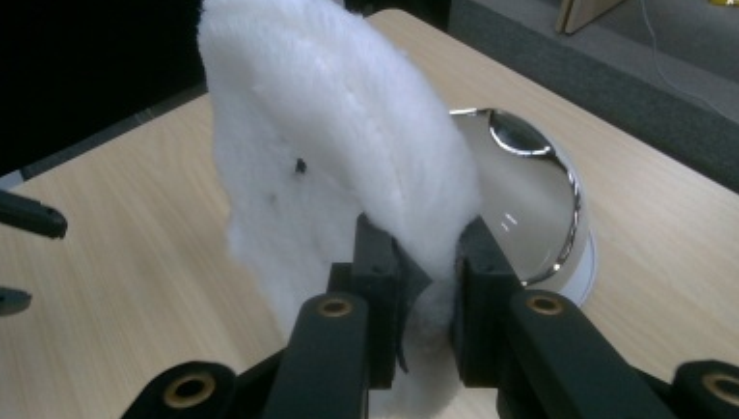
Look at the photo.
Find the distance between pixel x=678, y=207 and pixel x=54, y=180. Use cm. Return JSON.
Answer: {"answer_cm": 56.8}
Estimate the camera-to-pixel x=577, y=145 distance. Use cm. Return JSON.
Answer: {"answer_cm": 38.8}
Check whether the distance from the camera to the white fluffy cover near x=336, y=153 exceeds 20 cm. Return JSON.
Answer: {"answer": false}
